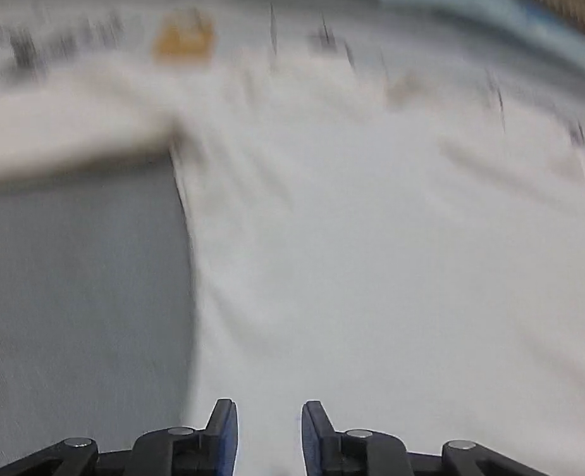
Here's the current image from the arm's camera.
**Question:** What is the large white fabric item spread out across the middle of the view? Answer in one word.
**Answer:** Shirt

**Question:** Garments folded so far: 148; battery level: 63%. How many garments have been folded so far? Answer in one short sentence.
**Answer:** So far, 148 garments have been folded.

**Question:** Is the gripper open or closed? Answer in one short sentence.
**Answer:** The gripper is open.

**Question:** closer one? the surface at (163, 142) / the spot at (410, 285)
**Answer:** spot at (410, 285)

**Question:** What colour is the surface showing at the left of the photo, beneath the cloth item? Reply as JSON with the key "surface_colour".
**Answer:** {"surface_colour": "grey"}

